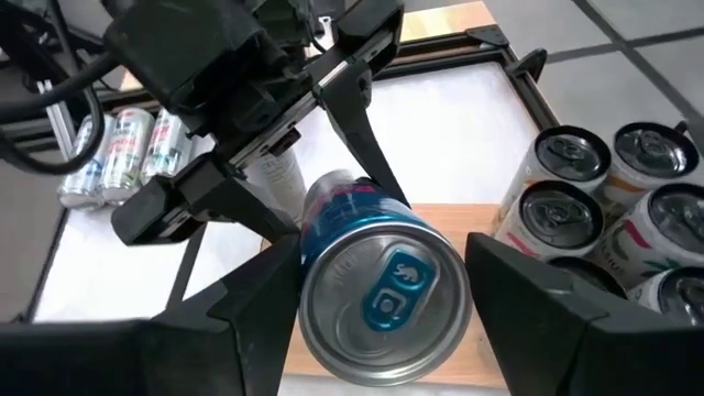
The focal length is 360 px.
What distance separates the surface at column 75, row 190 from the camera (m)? 0.487 m
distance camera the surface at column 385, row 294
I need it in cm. 10.0 cm
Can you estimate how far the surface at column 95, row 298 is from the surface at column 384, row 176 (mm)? 463 mm
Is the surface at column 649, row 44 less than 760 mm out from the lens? no
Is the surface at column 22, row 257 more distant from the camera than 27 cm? yes
